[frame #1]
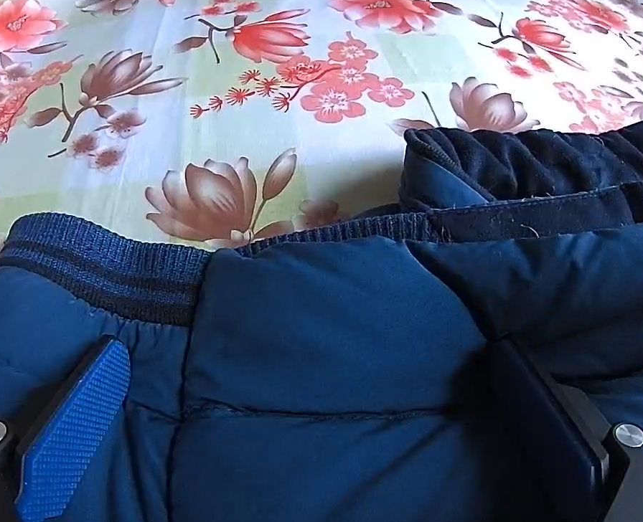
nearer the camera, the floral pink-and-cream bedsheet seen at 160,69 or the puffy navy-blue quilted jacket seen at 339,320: The puffy navy-blue quilted jacket
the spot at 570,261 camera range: 0.106 meters
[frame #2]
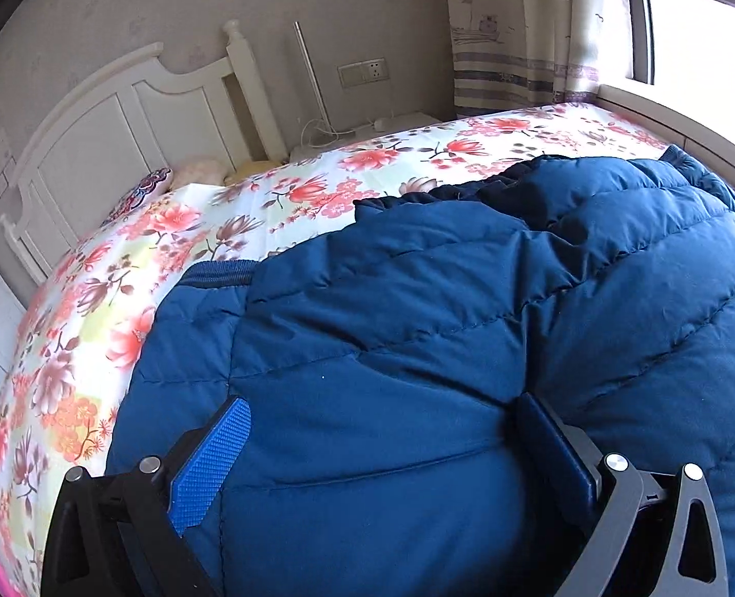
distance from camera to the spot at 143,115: 0.781 meters
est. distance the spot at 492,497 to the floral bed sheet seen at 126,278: 0.389 meters
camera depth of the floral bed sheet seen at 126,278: 0.287 meters
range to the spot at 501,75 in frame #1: 0.236 meters
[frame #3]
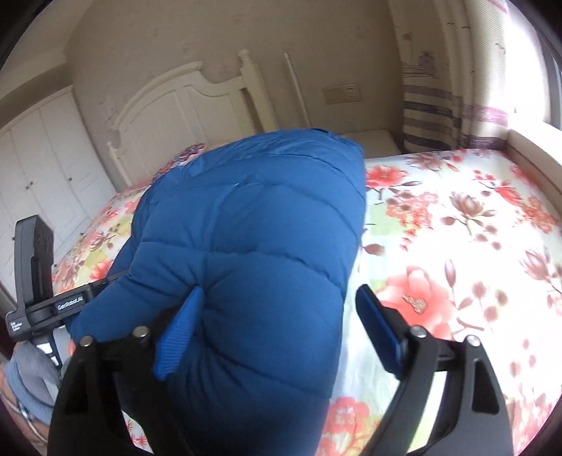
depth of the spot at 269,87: 0.895 meters
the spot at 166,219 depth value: 0.138 meters
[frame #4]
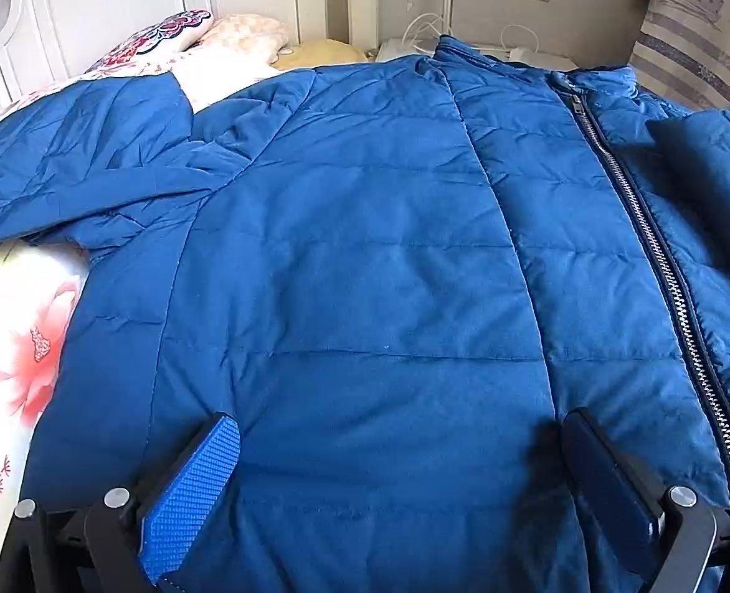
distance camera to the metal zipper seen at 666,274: 0.132 meters
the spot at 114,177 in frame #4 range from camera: 0.158 meters
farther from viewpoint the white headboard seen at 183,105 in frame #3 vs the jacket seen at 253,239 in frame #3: The white headboard
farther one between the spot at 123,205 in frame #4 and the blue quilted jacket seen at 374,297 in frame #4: The spot at 123,205 in frame #4
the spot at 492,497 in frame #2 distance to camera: 0.079 meters
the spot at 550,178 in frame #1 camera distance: 0.167 meters
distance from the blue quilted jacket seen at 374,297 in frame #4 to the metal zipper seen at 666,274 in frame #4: 0.130 meters
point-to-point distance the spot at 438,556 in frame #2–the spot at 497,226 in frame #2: 0.143 meters
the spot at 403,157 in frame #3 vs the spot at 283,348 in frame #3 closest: The spot at 283,348 in frame #3
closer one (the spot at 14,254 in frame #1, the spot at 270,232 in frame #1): The spot at 14,254 in frame #1
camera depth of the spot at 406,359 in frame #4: 0.117 meters
